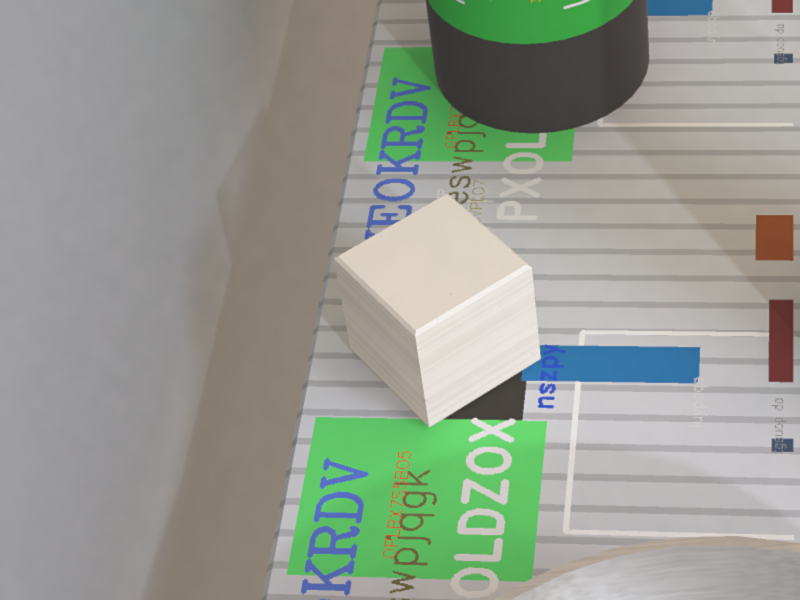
Are the camera and the block @ (x=439, y=308) separated by more than 500mm?
yes
Depth estimate for point (x=628, y=520), please. Measure in mm. A rough figure will do. Answer in a sentence.
The depth is 657mm.
Tell me: point (x=454, y=73) or point (x=639, y=581), which is nearer the camera? Answer in a sentence.
Point (x=639, y=581) is in front.
checking depth order, point (x=359, y=46) or point (x=160, y=345) nearer the camera? Tell me briefly.
Point (x=160, y=345).
How far into the scene is point (x=313, y=317), counting from the camera? Measure in mm. A rough figure will do. Tell me briefly.
Depth: 950mm.
